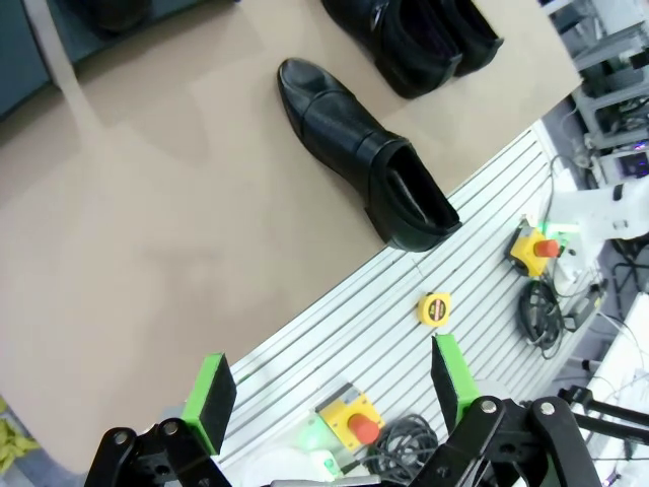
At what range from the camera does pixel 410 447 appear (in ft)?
1.98

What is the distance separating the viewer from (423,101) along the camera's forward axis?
485 mm

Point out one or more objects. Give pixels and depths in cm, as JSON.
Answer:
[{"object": "ribbed panel", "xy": [406, 294], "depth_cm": 62.8}, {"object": "yellow tape measure", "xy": [435, 307], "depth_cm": 62.2}]

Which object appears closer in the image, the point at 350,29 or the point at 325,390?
the point at 350,29

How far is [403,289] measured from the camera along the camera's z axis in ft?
2.05

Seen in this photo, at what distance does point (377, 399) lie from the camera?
606 mm

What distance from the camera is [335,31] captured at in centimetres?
43.9

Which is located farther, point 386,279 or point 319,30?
point 386,279

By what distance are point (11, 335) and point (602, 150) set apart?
3104mm

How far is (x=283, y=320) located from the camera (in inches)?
16.14

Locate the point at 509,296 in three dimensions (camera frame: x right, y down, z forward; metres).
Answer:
(0.392, 0.102, 0.717)

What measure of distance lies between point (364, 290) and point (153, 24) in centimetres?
48.8

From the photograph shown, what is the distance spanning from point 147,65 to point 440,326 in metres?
0.60

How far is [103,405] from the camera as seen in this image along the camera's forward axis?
0.33 meters

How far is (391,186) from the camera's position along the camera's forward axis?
376 mm

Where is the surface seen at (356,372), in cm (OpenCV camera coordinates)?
(5.1, 20.7, 59.3)

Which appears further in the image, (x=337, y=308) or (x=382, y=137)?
(x=337, y=308)

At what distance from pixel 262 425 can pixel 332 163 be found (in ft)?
1.35
